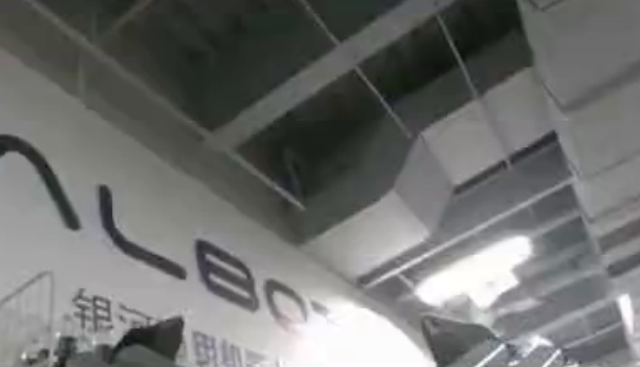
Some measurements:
**Question:** I need the actual distance from the point at [220, 79] to the point at [349, 267], not the on-screen one. Reply in plain English.
**Answer:** 0.96 m or so.

**Question:** I need the actual distance from the point at [590, 39] to the point at [325, 250], not the on-screen one. Reply in plain English.
**Answer:** 1.18 m or so.

**Question:** I need the actual distance from the point at [418, 190] to the point at [597, 134], not the on-screen one. Reply in plain English.
**Answer:** 0.65 m or so.

